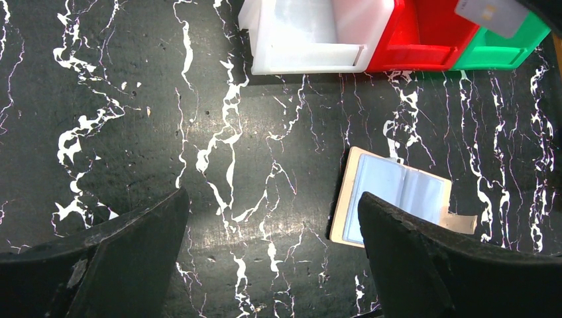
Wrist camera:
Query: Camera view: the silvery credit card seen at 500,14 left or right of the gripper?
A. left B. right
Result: B.
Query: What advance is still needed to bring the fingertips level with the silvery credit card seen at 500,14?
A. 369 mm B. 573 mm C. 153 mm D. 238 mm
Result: C.
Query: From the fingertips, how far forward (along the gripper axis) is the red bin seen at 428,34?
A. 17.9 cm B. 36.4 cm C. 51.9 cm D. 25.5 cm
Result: D.
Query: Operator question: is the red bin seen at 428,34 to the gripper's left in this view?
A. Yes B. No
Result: B.
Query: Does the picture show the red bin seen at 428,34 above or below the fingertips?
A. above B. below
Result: A.
